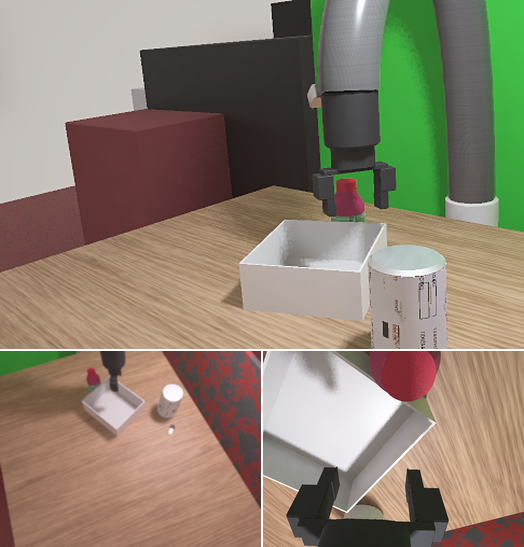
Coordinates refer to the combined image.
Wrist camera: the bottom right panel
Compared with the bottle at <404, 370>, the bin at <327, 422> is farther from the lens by 14.2 cm.
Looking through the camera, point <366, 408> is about 23.9 cm away.
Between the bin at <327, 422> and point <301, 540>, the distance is 31.4 cm.
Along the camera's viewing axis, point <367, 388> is 22.4 cm out.
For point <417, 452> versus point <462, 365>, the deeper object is point <417, 452>.
